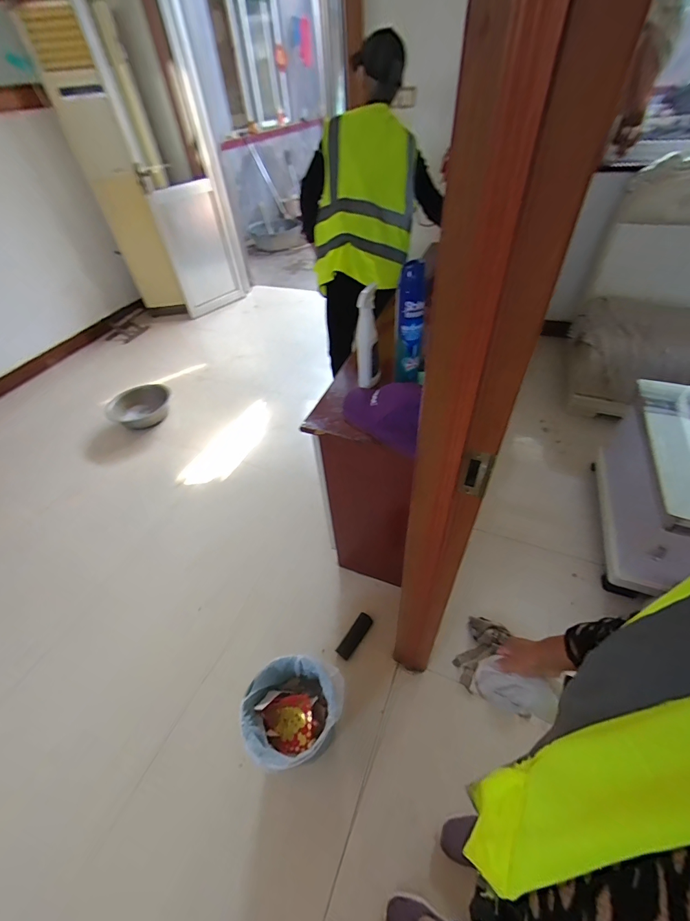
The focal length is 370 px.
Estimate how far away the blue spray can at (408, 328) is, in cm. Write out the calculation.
Endpoints: (413, 259), (408, 382)
Actual size ≈ 29.1 cm
Apparent size = sqrt((413 - 408)^2 + (382 - 259)^2) = 123 px
Depth = focal length * actual size / apparent size = 370 * 29.1 / 123 = 87.5 cm
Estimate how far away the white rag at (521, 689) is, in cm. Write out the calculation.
Endpoints: (475, 670), (557, 710)
Actual size ≈ 15.5 cm
Apparent size = sqrt((557 - 475)^2 + (710 - 670)^2) = 91 px
Depth = focal length * actual size / apparent size = 370 * 15.5 / 91 = 63.0 cm
